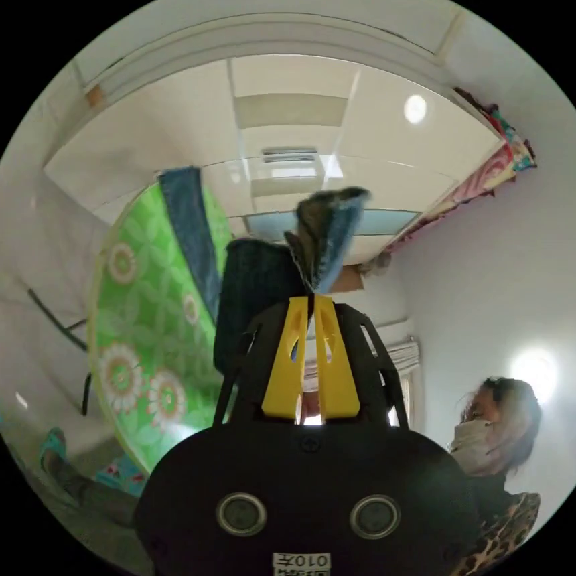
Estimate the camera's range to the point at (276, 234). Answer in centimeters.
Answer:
155.3 centimeters
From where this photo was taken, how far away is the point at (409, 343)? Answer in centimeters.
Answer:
258.3 centimeters
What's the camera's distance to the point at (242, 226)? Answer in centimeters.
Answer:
133.0 centimeters
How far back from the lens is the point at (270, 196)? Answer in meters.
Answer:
1.030 meters
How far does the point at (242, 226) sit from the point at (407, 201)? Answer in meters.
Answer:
1.232 meters
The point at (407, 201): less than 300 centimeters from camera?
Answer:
Yes
